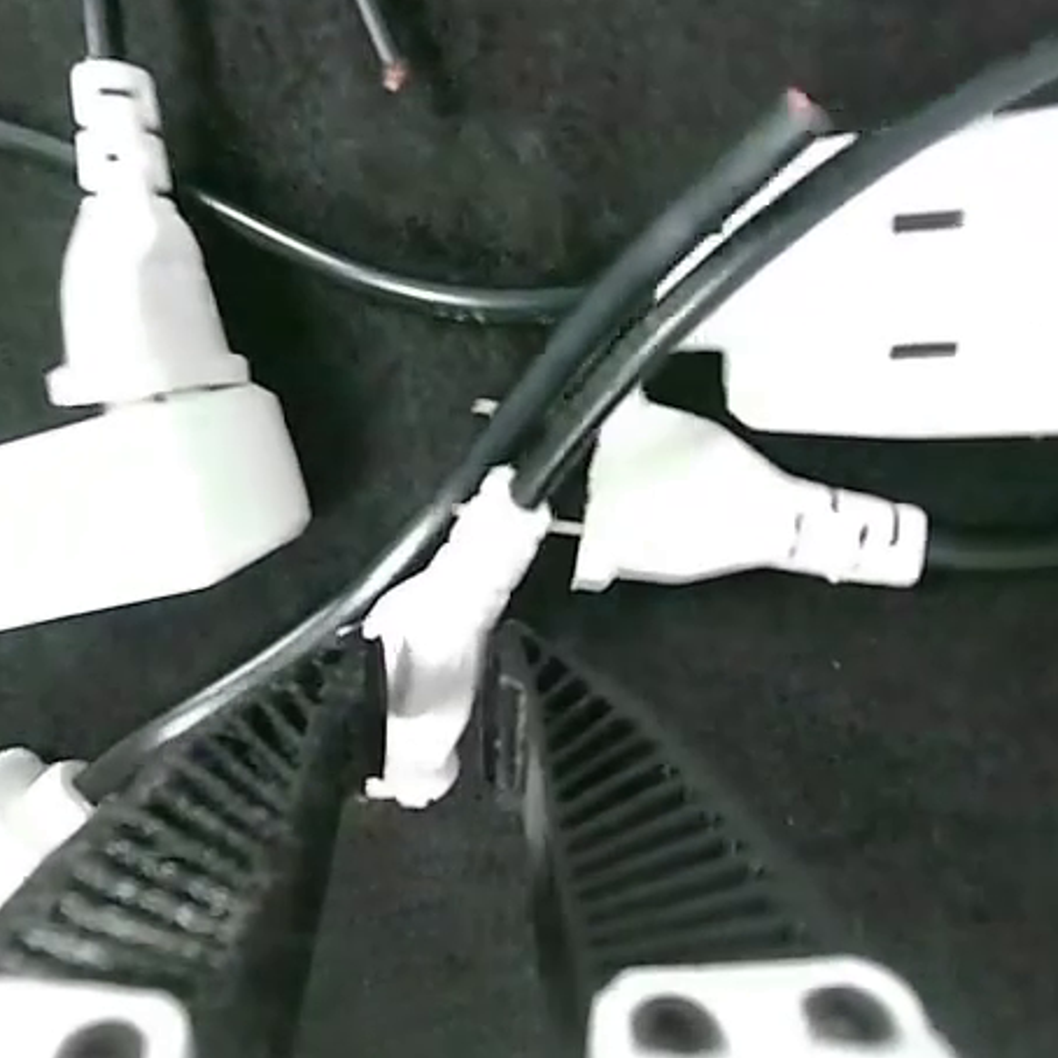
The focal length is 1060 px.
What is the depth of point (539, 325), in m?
0.129
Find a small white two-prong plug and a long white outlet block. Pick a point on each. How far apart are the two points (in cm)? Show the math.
Small white two-prong plug: pixel (474, 553), depth ≈ 12.2 cm
Long white outlet block: pixel (1033, 248), depth ≈ 9.5 cm
Gap across the image ≈ 5.7 cm
Depth gap = 12.2 − 9.5 = 2.7 cm
Straight-line distance = √(gap across the image² + depth gap²) = √(5.7² + 2.7²) = 6.3 cm
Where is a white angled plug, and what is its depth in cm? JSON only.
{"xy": [75, 523], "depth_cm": 12.4}
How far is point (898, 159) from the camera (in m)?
0.097
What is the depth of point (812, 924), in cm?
8.7
